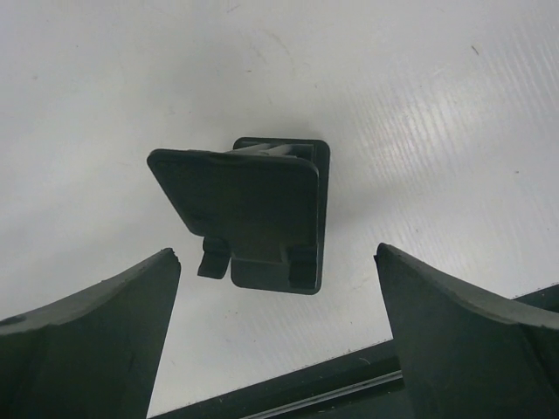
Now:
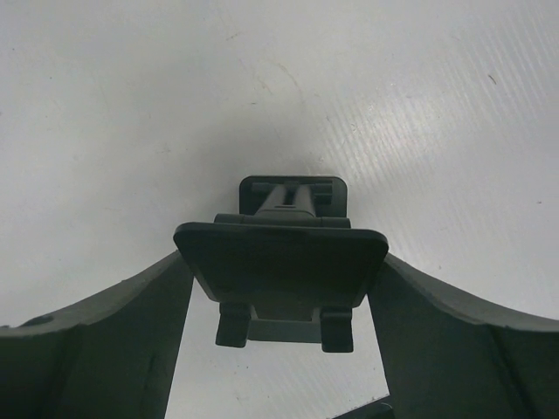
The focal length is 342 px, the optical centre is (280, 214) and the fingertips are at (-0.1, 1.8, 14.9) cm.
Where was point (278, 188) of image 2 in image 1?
[262, 144]
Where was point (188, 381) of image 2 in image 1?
[185, 322]
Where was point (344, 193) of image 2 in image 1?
[326, 155]
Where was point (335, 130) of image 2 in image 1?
[322, 97]
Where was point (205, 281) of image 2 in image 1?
[180, 208]
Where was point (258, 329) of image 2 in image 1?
[243, 274]
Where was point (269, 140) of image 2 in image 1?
[262, 106]
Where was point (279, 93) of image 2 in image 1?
[273, 62]
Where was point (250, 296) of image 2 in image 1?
[218, 225]
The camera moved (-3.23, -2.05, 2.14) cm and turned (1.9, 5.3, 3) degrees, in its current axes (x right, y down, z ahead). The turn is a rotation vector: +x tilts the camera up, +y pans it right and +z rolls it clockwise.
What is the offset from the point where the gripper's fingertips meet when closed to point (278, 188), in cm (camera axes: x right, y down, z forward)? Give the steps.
Same point in image 1: (262, 144)
Lens distortion: small
Corrected for the turn = (262, 144) rotated by (-1.9, -5.3, -3) degrees = (227, 157)
Disparity in x = 227 − 278 = -51 px
Pixels from centre = 227 − 280 = -53 px
Depth = (focal length × move right − pixels from centre × move ahead) / disparity = (342 × (-3.23) − (-53) × 2.14) / (-51) = (-1104.66 − (-113.42)) / (-51) = -991.24 / (-51) = 19.4 cm
Right of the camera = (x − centre x) × depth / focal length = (278 − 280) × 19.4 / 342 = -0.1 cm
Down from the camera = (y − centre y) × depth / focal length = (188 − 214) × 19.4 / 342 = -1.5 cm
Offset = (right, down, depth) − fingertips = (-0.1, -1.5, 19.4) − (-0.1, 1.8, 14.9) = (0.0, -3.3, 4.5) cm
Is that point where the fingertips would close? no
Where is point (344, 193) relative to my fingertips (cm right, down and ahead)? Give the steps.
Same point in image 1: (326, 155)
Lens distortion: small
Corrected for the turn = (326, 155) rotated by (-1.9, -5.3, -3) degrees = (291, 166)
Disparity in x = 291 − 344 = -53 px
Pixels from centre = 291 − 280 = 11 px
Depth = (focal length × move right − pixels from centre × move ahead) / disparity = (342 × (-3.23) − 11 × 2.14) / (-53) = (-1104.66 − 23.54) / (-53) = -1128.2 / (-53) = 21.3 cm
Right of the camera = (x − centre x) × depth / focal length = (344 − 280) × 21.3 / 342 = 4.0 cm
Down from the camera = (y − centre y) × depth / focal length = (193 − 214) × 21.3 / 342 = -1.3 cm
Offset = (right, down, depth) − fingertips = (4.0, -1.3, 21.3) − (-0.1, 1.8, 14.9) = (4.1, -3.1, 6.4) cm
Is that point where the fingertips would close? no
